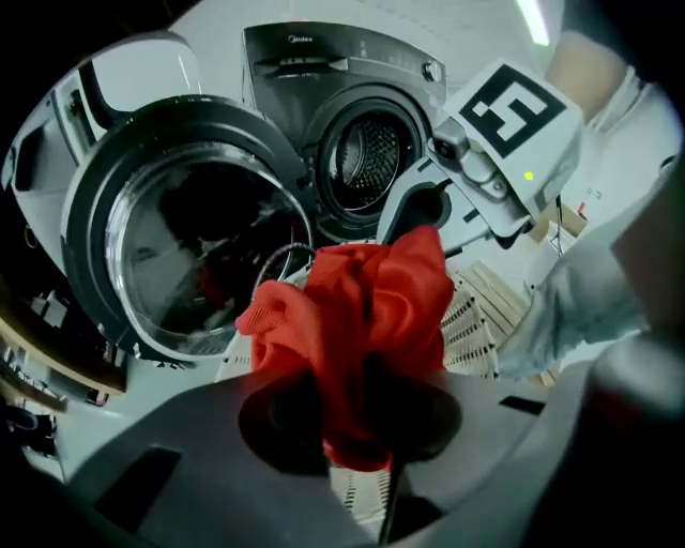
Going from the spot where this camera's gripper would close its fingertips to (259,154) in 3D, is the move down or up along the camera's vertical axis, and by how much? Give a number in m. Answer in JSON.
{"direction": "up", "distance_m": 0.238}

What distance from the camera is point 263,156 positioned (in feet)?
0.67

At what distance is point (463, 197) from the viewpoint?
10.7 centimetres

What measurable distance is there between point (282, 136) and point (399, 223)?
0.814ft

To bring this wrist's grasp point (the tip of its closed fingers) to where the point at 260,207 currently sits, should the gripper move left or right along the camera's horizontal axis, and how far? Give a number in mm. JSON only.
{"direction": "left", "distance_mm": 115}

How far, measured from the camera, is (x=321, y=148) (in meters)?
0.32

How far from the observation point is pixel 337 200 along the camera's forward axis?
17.79 inches

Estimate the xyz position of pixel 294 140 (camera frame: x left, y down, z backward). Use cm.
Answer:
(10.0, -28.6, -27.5)

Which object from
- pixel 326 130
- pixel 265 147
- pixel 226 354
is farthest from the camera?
pixel 326 130

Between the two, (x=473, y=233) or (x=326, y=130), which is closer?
(x=473, y=233)

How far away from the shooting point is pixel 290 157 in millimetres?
246

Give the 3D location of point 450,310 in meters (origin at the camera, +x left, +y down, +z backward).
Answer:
(-0.209, 0.069, -0.274)

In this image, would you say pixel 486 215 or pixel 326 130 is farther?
pixel 326 130

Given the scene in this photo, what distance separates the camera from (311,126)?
0.27 metres

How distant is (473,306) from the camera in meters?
0.22

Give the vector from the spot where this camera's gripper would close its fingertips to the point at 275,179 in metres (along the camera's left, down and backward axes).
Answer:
(0.091, -0.174, -0.066)

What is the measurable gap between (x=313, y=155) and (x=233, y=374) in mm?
440

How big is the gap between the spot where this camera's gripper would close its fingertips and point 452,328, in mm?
256

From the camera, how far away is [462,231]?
11.1 centimetres

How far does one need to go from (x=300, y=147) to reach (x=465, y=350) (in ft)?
1.68

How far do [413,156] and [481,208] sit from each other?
1.717 feet

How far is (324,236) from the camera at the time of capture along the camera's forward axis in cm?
49.7

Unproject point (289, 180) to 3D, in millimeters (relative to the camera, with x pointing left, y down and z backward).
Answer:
(98, -178, -268)

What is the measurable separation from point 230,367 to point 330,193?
0.44m

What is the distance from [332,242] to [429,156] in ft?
1.39

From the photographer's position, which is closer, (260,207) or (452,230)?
(452,230)

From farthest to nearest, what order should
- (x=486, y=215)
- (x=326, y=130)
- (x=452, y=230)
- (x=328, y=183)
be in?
(x=328, y=183), (x=326, y=130), (x=452, y=230), (x=486, y=215)
